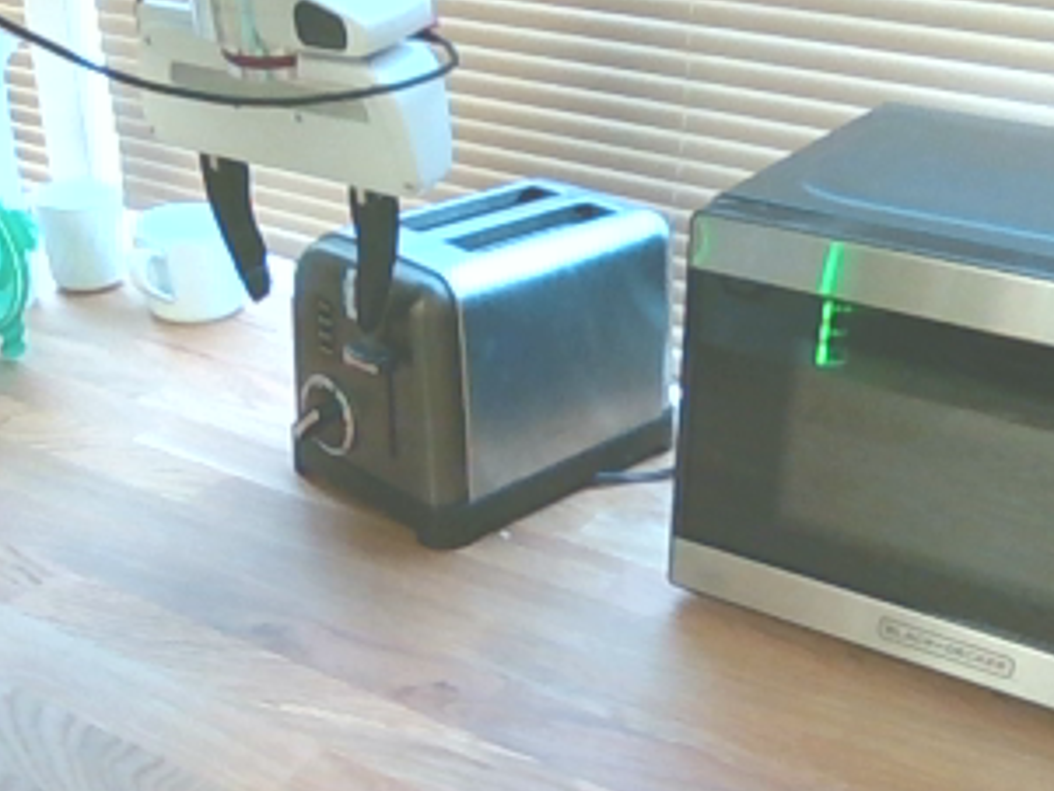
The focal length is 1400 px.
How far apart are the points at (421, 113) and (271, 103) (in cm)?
9.7
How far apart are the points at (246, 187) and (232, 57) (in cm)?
9.7
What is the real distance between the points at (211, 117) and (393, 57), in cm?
14.0
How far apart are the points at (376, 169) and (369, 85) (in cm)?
4.7
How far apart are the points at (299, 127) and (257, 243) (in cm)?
10.7
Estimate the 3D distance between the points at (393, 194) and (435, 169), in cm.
4.5
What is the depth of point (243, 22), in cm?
71.6
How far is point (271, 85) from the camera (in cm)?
76.4
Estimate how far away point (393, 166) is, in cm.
74.5
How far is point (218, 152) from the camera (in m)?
0.819
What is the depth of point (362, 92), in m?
0.733
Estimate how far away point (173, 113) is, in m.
0.811
